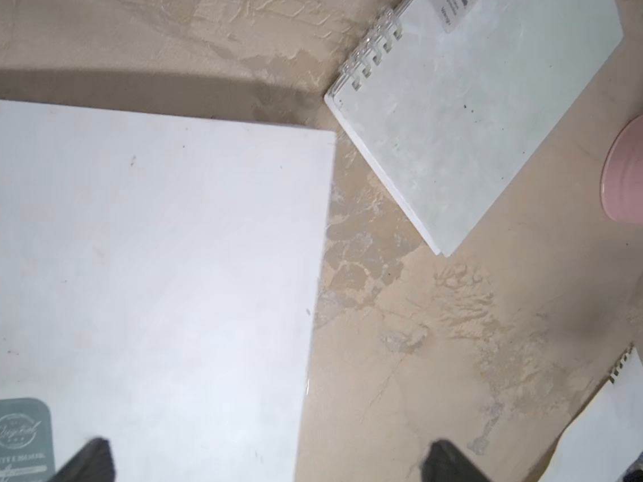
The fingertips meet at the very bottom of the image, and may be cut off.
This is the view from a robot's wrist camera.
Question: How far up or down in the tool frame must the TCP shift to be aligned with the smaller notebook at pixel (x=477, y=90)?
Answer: It's 5.9 cm up in the gripper's frame.

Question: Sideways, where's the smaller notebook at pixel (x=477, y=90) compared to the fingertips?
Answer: From here, 13.7 cm to the right.

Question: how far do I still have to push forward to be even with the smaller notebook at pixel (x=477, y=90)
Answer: 21.0 cm more.

